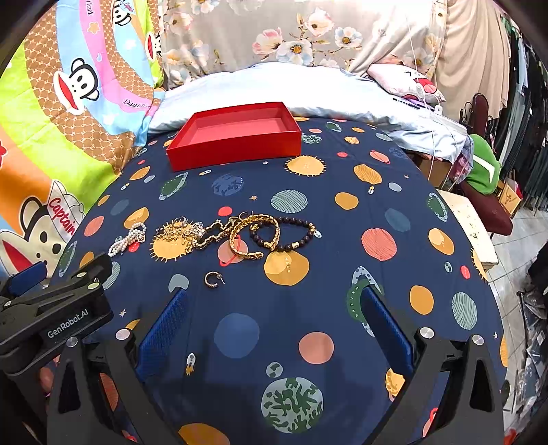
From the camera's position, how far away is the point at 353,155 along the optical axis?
374 millimetres

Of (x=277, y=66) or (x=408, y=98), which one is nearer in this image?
(x=408, y=98)

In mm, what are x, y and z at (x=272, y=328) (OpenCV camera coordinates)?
(-2, 87, 175)

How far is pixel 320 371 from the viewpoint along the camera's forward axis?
0.146m

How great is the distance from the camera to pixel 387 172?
338mm

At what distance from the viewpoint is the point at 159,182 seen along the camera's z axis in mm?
339

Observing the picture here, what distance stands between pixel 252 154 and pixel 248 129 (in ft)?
0.543

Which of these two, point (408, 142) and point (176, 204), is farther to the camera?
point (408, 142)

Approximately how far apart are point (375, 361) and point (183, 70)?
150.9cm

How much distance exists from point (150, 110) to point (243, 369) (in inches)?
30.43

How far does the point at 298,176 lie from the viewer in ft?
1.058

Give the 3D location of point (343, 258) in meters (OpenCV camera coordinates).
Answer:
(0.073, 0.031, 0.221)

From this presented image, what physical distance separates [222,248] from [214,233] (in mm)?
25

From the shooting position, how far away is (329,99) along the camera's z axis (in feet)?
1.907

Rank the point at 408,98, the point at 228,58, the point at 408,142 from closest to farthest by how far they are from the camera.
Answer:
the point at 408,142 < the point at 408,98 < the point at 228,58

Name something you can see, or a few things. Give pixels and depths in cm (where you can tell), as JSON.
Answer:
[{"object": "navy planet-print cloth", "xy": [343, 291], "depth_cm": 19.5}, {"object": "empty red box", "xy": [236, 135]}, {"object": "ring", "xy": [181, 219]}, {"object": "small hoop earring", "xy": [214, 277]}, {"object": "gold bangle", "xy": [253, 236]}, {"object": "pearl bracelet", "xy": [127, 240]}]

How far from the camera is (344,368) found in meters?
0.146

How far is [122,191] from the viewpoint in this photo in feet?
1.098
